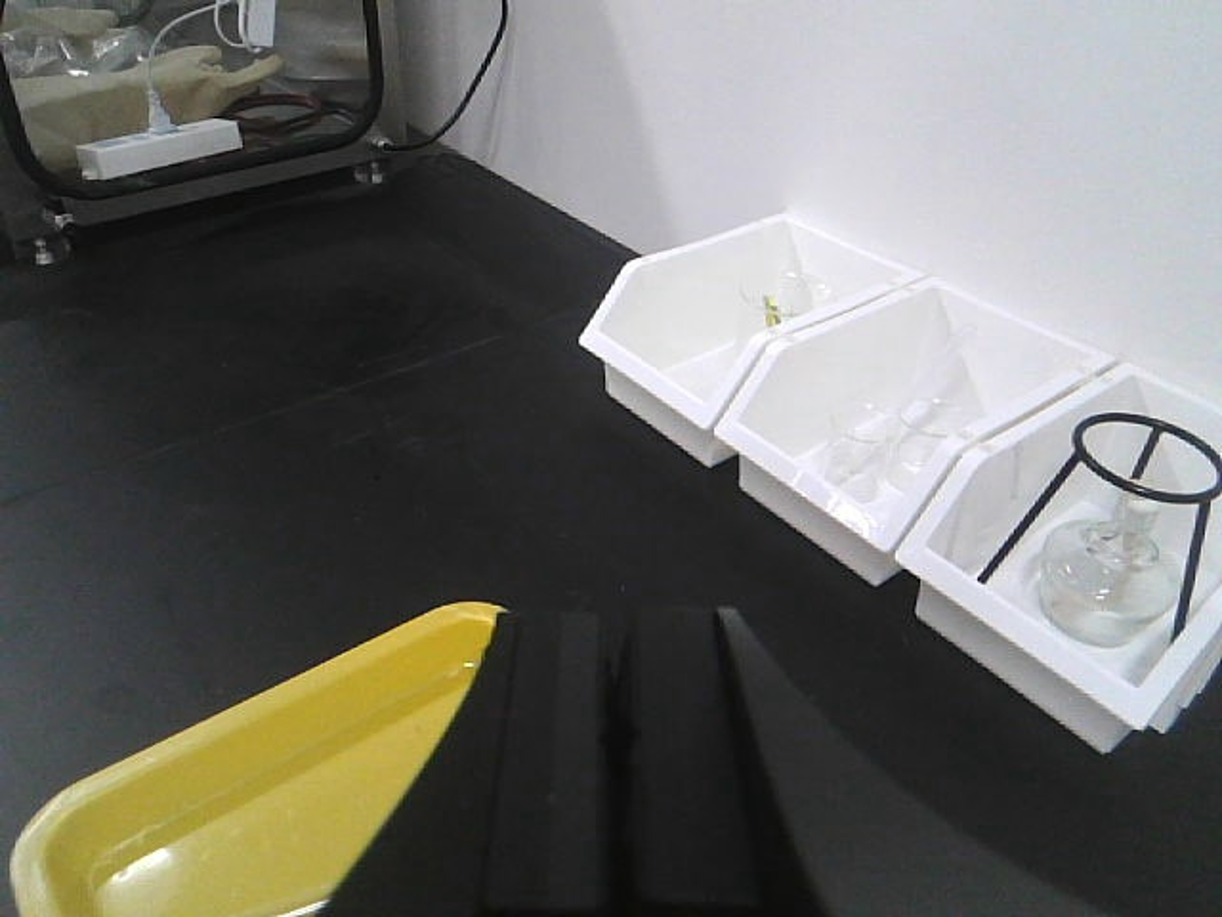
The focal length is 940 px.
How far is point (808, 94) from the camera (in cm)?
78.9
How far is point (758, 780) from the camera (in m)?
0.087
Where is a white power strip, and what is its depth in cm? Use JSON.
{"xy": [159, 146], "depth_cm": 103.0}
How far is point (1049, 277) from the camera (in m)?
0.682
